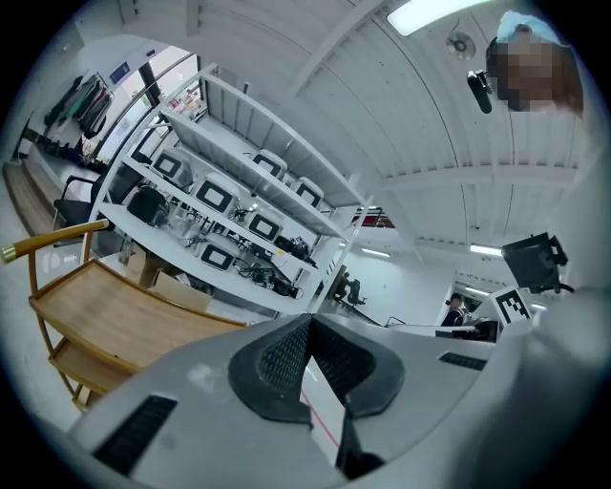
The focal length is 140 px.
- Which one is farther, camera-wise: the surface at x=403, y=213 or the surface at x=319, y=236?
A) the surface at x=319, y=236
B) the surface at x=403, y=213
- B)
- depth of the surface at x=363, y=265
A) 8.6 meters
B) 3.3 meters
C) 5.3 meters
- C)
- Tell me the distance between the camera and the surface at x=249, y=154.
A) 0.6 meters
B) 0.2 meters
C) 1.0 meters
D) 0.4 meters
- C)
